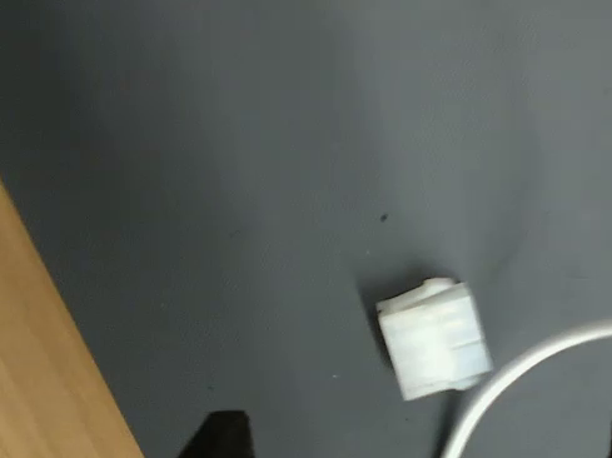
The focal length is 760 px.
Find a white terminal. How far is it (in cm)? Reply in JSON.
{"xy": [432, 339], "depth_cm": 18.9}
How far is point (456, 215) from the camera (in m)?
0.193
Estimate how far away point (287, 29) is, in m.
0.176
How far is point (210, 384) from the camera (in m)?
0.199
